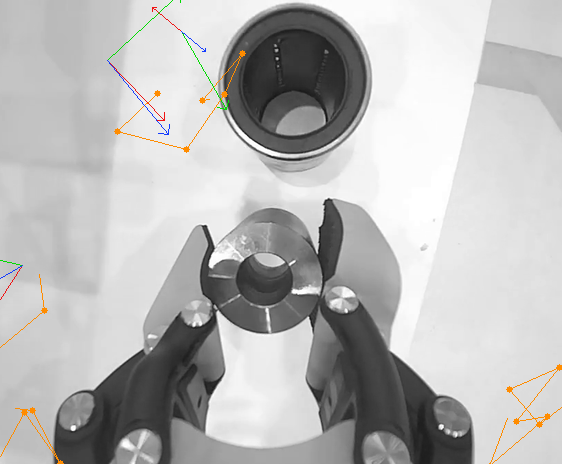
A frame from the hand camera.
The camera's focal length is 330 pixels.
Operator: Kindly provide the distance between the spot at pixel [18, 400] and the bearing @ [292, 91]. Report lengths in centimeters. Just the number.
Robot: 26.2
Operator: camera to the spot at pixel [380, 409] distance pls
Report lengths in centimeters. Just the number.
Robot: 6.5
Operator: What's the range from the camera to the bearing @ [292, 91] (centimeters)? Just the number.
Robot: 16.9
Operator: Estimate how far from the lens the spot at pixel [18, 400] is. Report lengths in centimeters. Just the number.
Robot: 20.5
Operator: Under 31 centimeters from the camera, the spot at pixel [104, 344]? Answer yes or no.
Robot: Yes.
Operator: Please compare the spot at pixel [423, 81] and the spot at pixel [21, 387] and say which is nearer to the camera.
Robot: spot at pixel [423, 81]
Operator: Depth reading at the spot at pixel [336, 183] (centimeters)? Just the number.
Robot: 17.6
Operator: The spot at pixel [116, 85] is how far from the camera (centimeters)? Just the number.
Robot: 17.6
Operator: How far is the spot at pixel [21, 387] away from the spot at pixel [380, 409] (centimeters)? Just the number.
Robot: 24.5
